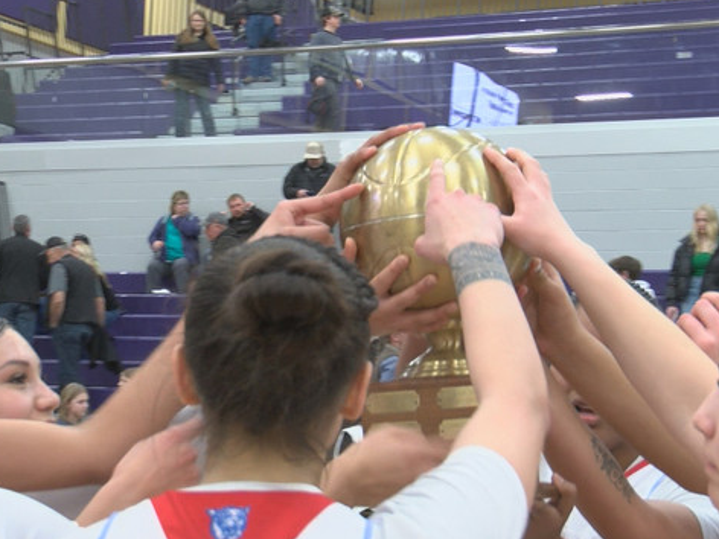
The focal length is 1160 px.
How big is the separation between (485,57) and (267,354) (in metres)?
9.24

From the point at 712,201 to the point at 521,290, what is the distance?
9.31m

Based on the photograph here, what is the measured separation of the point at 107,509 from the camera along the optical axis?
157cm

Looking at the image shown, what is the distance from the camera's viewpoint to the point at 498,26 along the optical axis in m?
16.3

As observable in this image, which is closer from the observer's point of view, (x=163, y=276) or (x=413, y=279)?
(x=413, y=279)

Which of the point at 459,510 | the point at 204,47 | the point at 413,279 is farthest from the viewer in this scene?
the point at 204,47

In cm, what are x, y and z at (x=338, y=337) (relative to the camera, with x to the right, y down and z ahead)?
(-2, 8, 133)

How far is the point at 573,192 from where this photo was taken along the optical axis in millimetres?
11001

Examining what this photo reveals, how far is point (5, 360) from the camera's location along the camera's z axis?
225cm

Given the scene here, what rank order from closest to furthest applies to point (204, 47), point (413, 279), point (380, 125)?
point (413, 279) < point (380, 125) < point (204, 47)

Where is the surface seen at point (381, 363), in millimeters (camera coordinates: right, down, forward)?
(55, 234, 2903)

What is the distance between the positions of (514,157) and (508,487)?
0.63 metres

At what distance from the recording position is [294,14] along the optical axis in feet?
61.9

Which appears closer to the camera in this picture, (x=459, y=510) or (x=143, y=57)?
(x=459, y=510)

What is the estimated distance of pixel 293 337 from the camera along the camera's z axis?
1.30 meters

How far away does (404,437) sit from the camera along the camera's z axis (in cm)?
155

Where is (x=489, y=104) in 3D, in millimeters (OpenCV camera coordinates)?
(1148, -1458, 10265)

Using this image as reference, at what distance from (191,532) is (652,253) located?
9829 millimetres

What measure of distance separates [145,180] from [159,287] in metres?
1.37

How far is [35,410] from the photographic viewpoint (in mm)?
2250

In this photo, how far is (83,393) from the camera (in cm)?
714

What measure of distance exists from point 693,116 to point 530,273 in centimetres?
924

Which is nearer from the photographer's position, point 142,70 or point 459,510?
point 459,510
